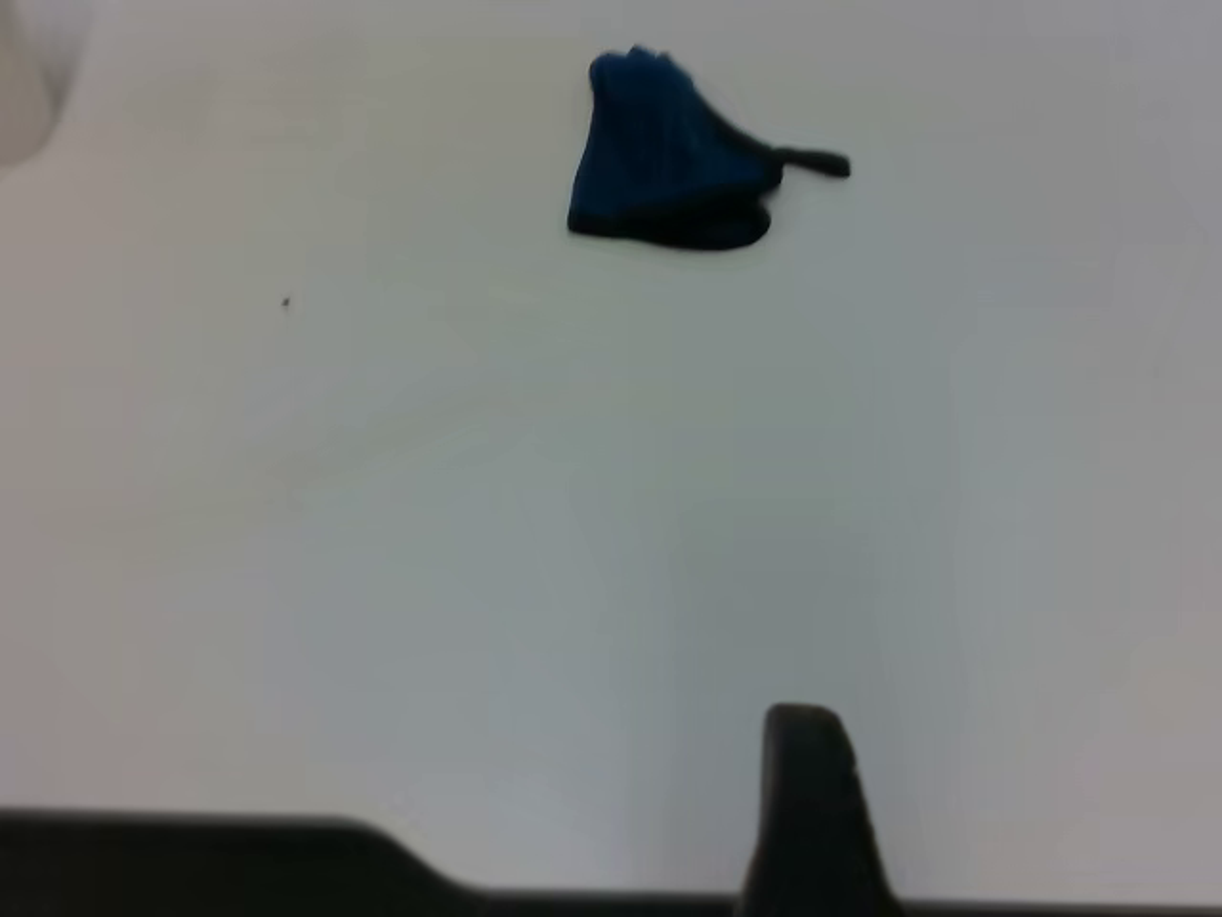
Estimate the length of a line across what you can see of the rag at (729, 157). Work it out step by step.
True span: about 14.0 cm
Edges: (589, 137), (846, 175)
Span in the image = sqrt((846 - 589)^2 + (175 - 137)^2) = 260 px
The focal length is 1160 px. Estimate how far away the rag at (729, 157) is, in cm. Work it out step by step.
Depth = focal length * true span / span in the image = 1160 * 14.0 / 260 = 62.5 cm
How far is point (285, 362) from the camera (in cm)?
57.3
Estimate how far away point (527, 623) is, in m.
0.507
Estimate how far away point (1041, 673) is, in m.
0.494
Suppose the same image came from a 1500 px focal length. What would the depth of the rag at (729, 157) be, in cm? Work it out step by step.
Depth = focal length * true span / span in the image = 1500 * 14.0 / 260 = 80.8 cm
